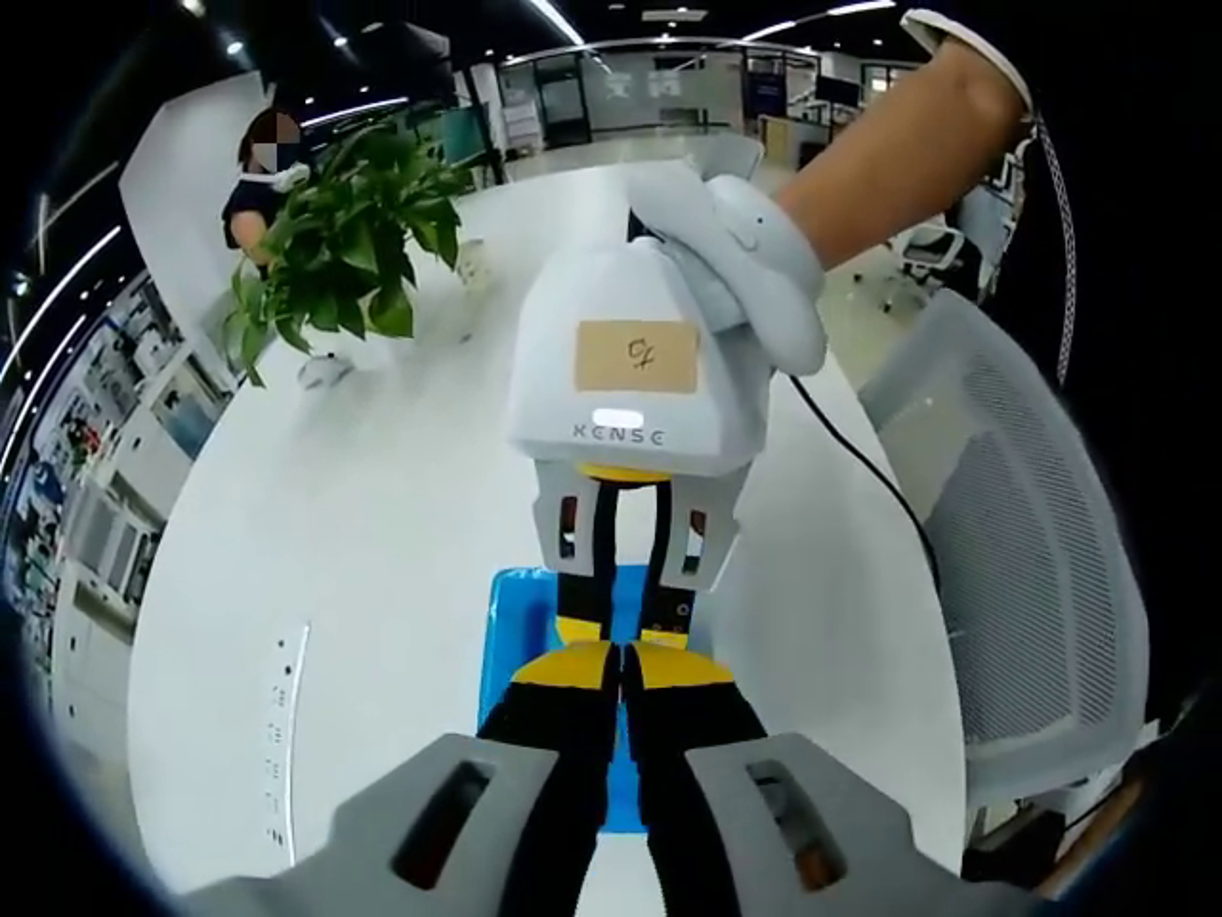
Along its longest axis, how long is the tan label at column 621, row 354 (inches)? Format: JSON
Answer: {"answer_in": 1.0}
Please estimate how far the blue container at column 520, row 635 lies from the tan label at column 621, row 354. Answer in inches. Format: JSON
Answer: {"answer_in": 9.7}
